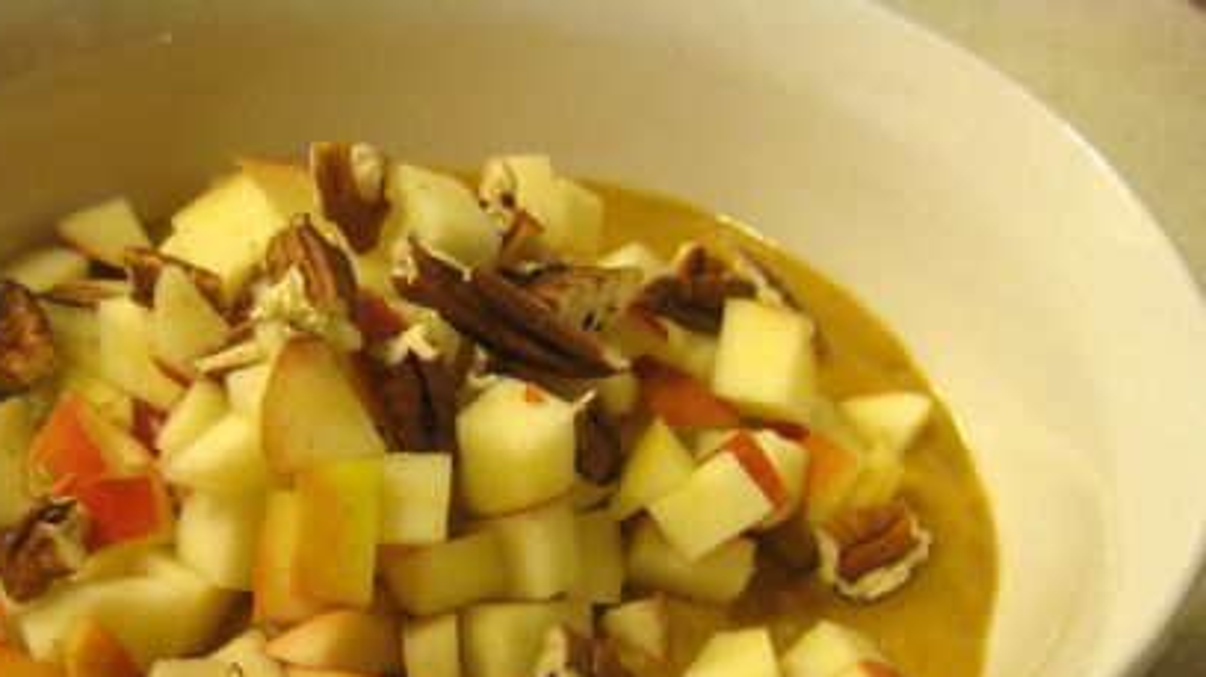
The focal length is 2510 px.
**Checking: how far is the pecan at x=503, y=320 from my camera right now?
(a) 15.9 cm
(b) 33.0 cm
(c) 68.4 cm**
b

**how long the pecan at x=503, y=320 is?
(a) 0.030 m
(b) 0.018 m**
a

